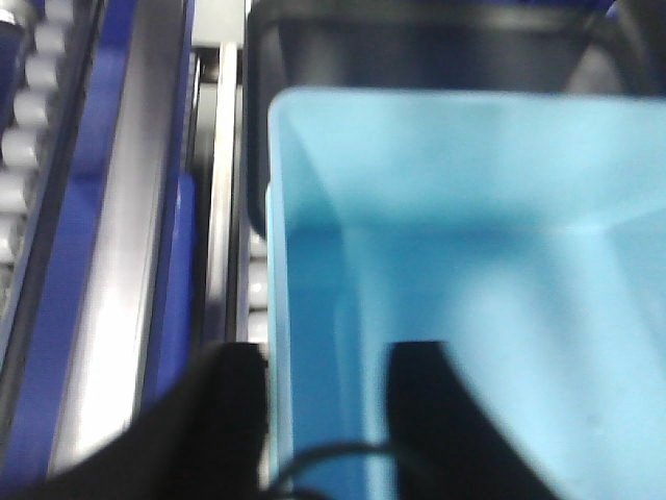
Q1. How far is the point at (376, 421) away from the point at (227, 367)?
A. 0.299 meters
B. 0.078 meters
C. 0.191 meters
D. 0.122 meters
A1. C. 0.191 meters

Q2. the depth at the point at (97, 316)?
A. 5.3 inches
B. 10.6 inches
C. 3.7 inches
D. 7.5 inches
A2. B. 10.6 inches

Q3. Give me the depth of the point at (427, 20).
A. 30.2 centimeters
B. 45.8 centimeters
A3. B. 45.8 centimeters

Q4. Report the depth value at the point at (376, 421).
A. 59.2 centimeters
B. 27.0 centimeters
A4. B. 27.0 centimeters

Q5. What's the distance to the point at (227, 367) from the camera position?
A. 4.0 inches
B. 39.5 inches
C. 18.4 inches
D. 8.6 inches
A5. A. 4.0 inches

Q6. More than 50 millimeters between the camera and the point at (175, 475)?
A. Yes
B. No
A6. A. Yes

